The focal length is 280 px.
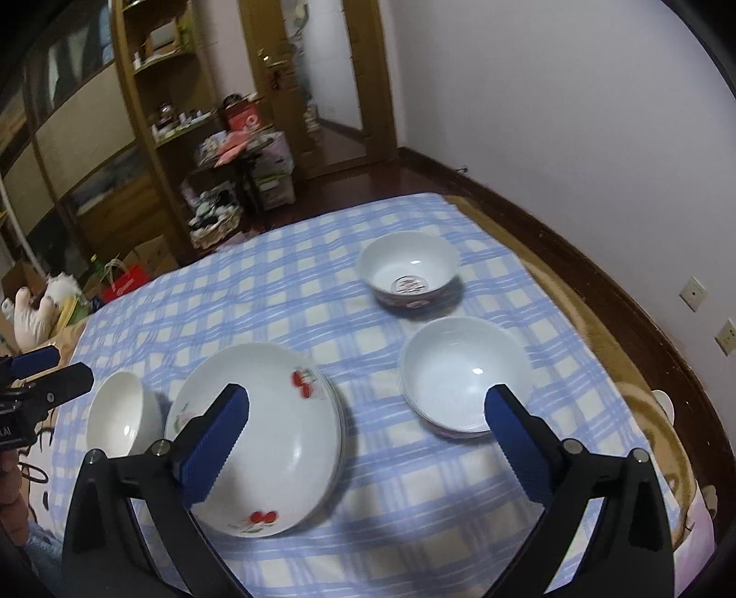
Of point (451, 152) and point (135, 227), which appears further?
point (451, 152)

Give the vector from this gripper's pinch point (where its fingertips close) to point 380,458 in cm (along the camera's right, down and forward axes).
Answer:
(1.0, 9.3, 8.5)

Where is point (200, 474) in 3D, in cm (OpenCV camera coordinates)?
(-5.0, 5.1, 6.3)

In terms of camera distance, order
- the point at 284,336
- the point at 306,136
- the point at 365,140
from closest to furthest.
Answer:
the point at 284,336 < the point at 306,136 < the point at 365,140

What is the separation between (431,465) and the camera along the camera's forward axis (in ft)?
0.661

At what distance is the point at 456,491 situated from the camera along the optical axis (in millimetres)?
181

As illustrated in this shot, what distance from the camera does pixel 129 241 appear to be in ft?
3.759

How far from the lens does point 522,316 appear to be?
12.04 inches

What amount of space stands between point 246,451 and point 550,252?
1.260 metres

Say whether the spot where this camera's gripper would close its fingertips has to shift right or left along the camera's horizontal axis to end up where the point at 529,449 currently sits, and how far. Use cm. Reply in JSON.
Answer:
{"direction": "right", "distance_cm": 4.7}

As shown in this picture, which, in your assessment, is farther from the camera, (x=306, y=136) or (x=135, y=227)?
(x=306, y=136)

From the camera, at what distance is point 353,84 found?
1535 mm

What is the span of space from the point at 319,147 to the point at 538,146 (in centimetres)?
147.8

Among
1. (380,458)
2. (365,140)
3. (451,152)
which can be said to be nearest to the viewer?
(380,458)

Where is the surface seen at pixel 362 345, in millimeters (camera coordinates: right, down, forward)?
(-5, 43, 298)

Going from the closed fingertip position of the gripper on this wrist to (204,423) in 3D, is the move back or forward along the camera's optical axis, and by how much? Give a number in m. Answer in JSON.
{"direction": "back", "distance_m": 0.055}

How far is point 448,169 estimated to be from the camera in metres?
1.555

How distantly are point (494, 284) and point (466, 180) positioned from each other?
1350mm

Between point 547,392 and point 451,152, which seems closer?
point 547,392

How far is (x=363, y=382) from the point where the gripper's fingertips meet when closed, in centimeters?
14.4

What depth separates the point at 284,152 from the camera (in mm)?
1382

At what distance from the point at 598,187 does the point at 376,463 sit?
1.080 m

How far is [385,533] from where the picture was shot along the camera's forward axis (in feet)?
0.546

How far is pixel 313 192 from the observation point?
1.753 m

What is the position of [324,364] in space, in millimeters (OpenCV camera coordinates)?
(-45, 62, 289)

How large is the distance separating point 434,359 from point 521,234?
1147 mm

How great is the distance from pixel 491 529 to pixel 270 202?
1.750m
